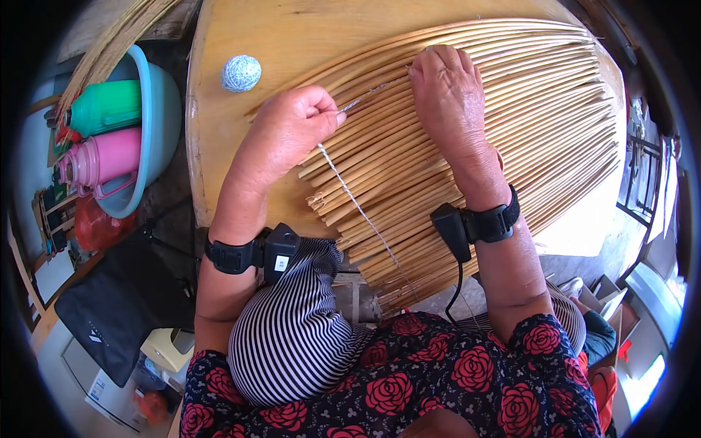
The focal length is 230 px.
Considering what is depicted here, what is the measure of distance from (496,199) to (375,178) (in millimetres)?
137

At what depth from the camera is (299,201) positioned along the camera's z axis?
292 millimetres

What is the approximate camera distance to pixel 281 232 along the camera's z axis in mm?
216

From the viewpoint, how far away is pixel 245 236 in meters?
0.20

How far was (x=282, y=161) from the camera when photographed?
17.2cm

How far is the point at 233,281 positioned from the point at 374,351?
194 mm

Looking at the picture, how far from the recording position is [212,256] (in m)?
0.19

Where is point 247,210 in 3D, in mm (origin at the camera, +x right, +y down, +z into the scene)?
(-88, -15, 179)

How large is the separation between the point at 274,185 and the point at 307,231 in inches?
3.07

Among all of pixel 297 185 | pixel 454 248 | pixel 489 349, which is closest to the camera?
pixel 489 349

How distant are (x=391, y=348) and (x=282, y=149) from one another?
260 mm

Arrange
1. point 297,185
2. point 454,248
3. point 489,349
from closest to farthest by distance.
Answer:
point 489,349
point 454,248
point 297,185

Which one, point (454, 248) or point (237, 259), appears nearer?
point (237, 259)

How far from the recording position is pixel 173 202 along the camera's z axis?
55.7cm

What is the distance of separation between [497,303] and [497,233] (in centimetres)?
10.3

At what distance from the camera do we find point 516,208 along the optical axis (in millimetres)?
193

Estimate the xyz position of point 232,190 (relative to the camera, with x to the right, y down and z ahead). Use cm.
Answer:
(-9.7, -3.1, 16.6)

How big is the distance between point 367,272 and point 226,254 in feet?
0.59

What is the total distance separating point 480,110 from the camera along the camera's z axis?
177 millimetres

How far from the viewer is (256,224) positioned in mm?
207

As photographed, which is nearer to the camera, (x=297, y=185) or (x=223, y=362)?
(x=223, y=362)

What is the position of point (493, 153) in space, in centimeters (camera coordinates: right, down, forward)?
(14.9, -7.7, 19.0)
